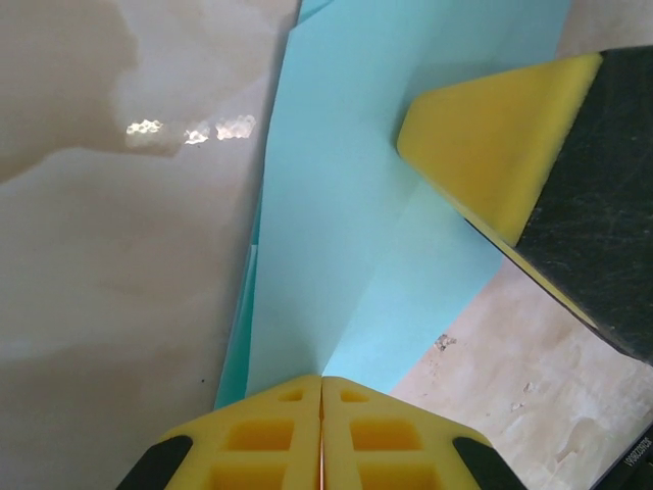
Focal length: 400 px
[request] Still short of the paper near (368, 267) after the jaws advance 1 cm straight ahead?
[reply] Yes.
[request] Determine the lateral and vertical displacement of the end effector required to align it with the paper near (368, 267) in the gripper frame. In cm, please.
[reply] Right 1.2 cm, up 2.1 cm.
